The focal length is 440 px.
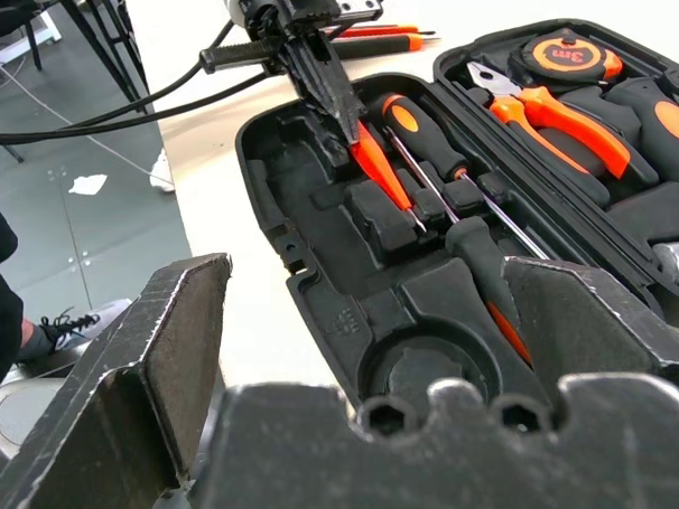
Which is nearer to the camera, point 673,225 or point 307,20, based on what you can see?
point 673,225

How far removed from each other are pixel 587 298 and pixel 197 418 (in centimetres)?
6.7

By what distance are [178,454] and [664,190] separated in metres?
0.266

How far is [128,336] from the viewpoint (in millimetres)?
63

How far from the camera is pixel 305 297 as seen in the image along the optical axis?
0.213m

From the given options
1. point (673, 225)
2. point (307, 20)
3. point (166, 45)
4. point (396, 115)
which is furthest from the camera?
point (166, 45)

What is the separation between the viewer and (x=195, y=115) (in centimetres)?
35.8

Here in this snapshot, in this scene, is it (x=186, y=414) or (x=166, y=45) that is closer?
(x=186, y=414)

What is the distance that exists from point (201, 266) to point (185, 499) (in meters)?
0.041

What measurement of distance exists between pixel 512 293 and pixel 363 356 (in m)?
0.105

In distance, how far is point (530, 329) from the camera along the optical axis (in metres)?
0.091

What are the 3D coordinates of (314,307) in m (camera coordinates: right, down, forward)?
(-0.012, 0.025, 0.209)

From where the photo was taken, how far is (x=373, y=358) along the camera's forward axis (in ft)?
0.643

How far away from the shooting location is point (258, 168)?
273 millimetres

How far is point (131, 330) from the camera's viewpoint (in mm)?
64

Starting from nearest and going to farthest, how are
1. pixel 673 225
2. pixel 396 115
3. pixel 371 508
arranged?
pixel 371 508 < pixel 673 225 < pixel 396 115

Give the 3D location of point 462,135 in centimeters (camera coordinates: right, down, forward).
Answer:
(7.7, -7.4, 27.9)

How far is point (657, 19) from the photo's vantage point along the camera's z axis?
374mm

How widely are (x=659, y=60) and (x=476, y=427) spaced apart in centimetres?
35.2

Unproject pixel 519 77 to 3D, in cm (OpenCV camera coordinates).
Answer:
(12.6, -12.5, 31.2)

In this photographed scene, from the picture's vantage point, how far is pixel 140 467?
62 mm

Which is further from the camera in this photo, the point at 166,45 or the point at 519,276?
the point at 166,45

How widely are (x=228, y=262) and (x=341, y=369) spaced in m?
0.099
